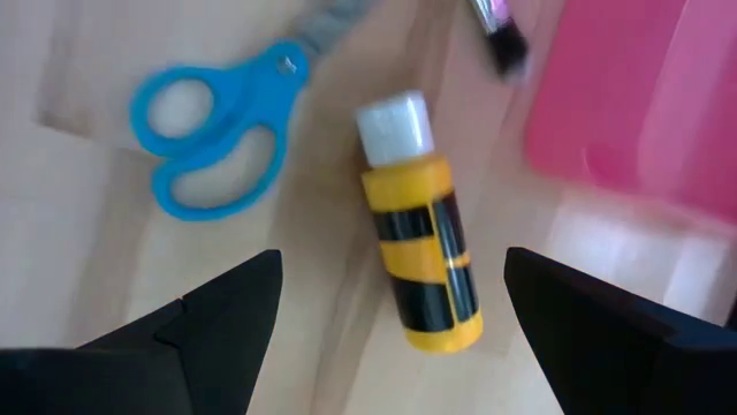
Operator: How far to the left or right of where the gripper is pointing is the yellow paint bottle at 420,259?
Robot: 0.010 m to the right or so.
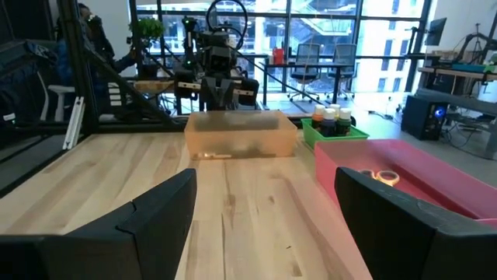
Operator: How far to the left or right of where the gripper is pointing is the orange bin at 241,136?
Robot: 0.023 m to the left or so.
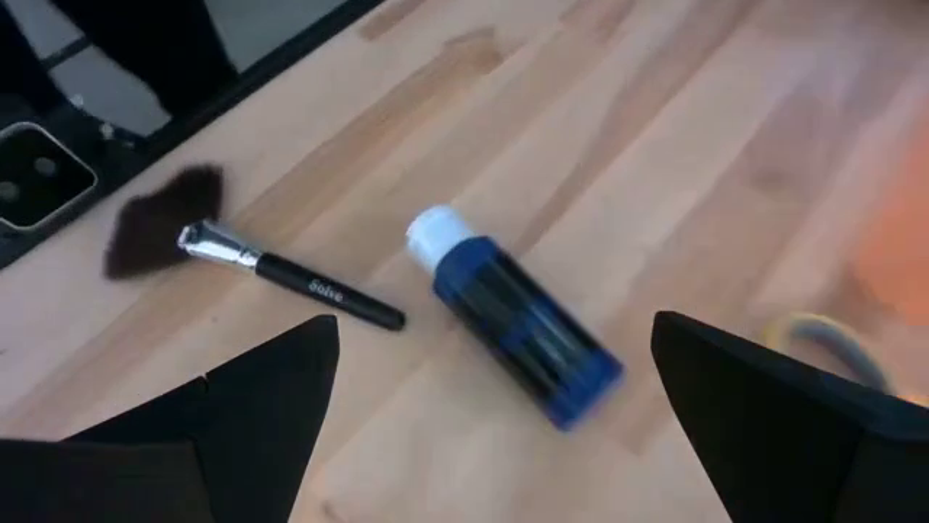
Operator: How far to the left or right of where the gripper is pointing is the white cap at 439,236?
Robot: 0.020 m to the left or so.
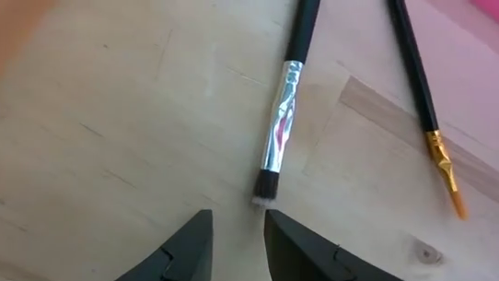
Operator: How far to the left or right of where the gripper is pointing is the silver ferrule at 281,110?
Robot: 0.015 m to the right or so.
